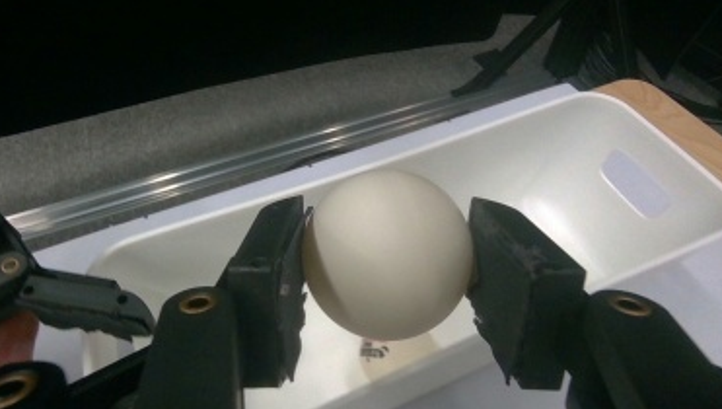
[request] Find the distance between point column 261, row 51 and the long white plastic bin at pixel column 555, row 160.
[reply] 41.3 inches.
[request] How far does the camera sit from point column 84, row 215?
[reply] 42.7 inches.
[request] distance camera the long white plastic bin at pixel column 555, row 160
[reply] 10.7 inches.
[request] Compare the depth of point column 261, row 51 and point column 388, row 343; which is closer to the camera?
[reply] Point column 388, row 343.
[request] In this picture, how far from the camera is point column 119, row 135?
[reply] 49.4 inches.
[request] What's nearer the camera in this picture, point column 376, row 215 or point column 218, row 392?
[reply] Point column 218, row 392.
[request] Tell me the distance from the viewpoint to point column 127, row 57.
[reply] 41.0 inches.
